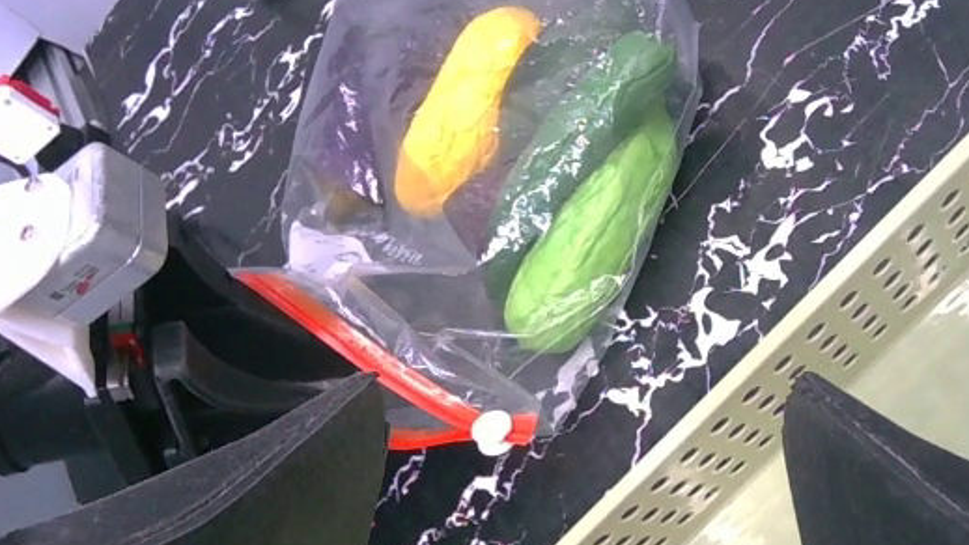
Measured from the camera, the green cucumber located at (577, 264) is 35.2 centimeters away.
The green cucumber located at (577, 264) is roughly 3.8 centimeters across.
The longest visible dimension of the green cucumber located at (577, 264) is 11.2 centimeters.
